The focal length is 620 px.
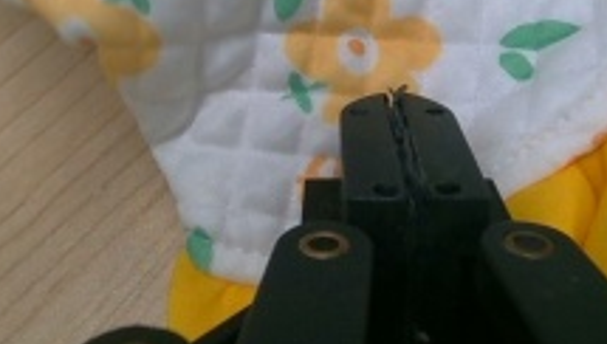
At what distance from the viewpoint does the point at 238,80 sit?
9.6 cm

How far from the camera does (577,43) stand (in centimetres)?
9.5

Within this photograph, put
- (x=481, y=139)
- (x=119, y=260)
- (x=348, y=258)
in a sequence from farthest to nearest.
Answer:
(x=119, y=260), (x=481, y=139), (x=348, y=258)

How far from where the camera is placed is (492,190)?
0.082 meters

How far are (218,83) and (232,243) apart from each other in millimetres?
25

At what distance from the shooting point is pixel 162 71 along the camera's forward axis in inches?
3.62

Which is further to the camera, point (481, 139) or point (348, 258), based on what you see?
point (481, 139)

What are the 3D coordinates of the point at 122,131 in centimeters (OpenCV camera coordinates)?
(-3.7, -0.9, 12.7)

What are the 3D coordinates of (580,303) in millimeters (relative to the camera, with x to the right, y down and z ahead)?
(28, 13, 62)

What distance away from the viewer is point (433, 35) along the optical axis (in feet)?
0.321

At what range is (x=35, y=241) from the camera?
12.2 centimetres

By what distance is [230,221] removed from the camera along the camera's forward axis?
0.095 meters

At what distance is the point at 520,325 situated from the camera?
63mm

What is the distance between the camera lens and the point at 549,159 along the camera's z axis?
90 mm

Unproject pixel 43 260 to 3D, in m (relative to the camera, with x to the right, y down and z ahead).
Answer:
(-0.049, 0.017, 0.120)

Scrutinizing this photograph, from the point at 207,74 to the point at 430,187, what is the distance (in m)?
0.039

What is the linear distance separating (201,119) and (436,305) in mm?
45

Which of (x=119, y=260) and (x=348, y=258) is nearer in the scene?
(x=348, y=258)

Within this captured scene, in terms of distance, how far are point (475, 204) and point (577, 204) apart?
0.94 inches

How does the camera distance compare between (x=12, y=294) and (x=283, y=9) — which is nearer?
(x=283, y=9)

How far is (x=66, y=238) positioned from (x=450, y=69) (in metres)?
0.079

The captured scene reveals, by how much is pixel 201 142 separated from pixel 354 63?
0.027 metres

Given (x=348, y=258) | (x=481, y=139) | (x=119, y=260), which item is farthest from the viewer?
(x=119, y=260)
